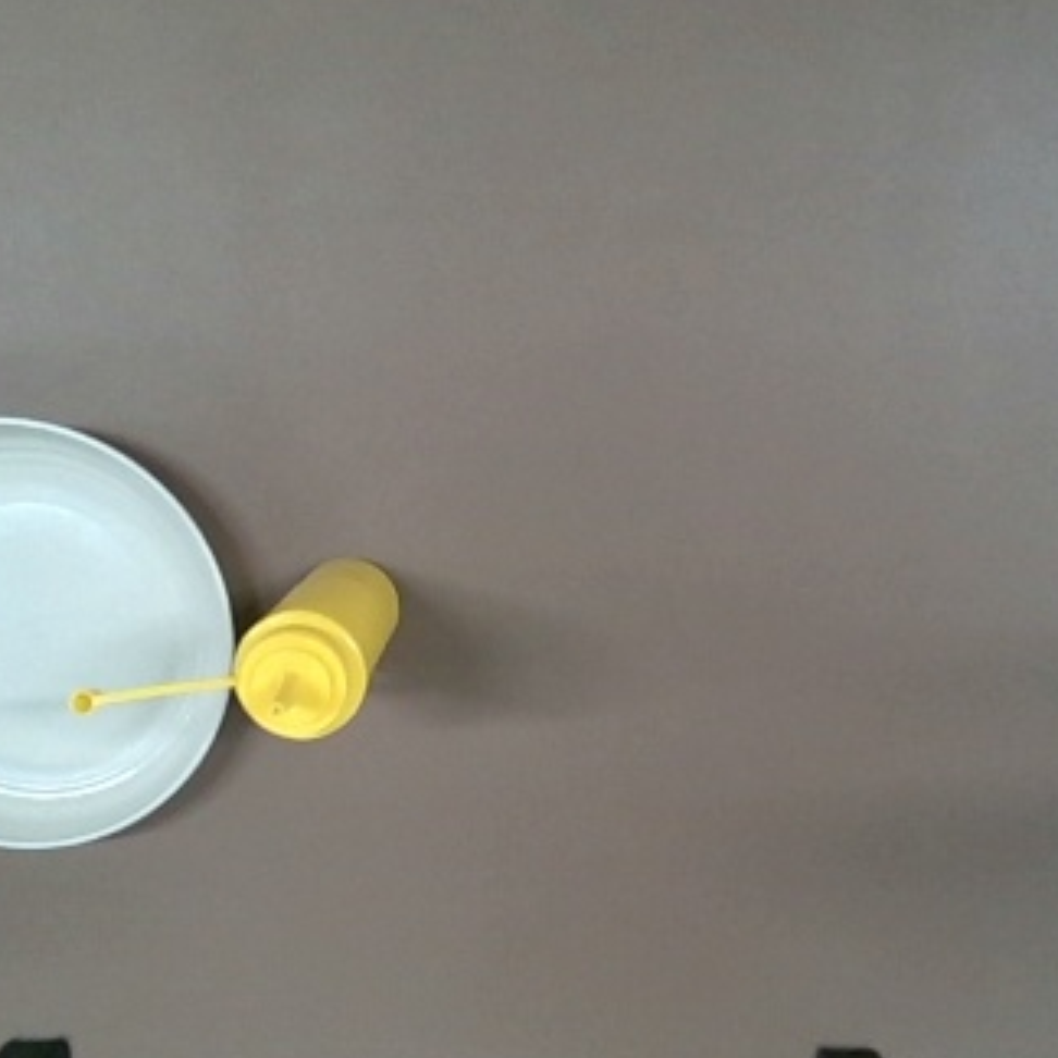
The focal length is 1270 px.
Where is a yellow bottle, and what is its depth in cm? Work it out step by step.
Position in the image: (308, 657)
Edges: (277, 604), (365, 691)
Apparent span = √((365 − 277)² + (691 − 604)²) = 124 px
Real span ≈ 4.4 cm
Depth = focal length × real span ÷ apparent span = 1270 × 4.4 ÷ 124 = 45.1 cm
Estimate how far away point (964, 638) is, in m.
0.590
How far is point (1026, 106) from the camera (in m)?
0.547
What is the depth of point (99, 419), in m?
0.572
